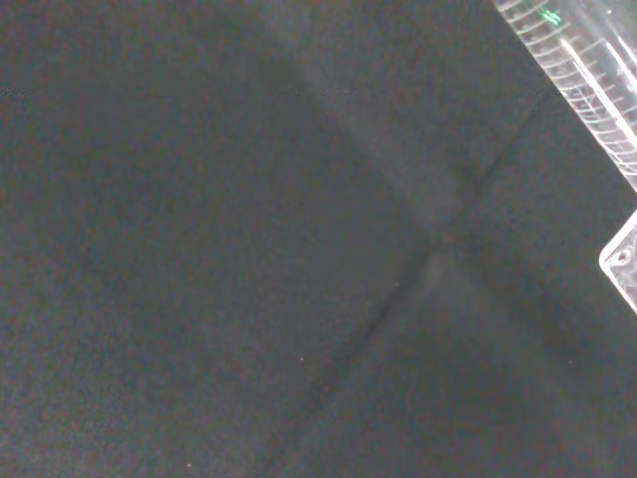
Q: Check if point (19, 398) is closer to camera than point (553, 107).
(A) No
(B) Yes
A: (B)
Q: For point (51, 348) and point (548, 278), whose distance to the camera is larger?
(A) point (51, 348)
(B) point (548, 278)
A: (B)
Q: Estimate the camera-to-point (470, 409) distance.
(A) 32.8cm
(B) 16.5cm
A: (A)
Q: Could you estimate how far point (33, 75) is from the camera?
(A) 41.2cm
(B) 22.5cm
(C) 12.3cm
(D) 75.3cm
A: (B)
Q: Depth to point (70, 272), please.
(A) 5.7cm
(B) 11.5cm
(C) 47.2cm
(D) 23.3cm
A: (D)
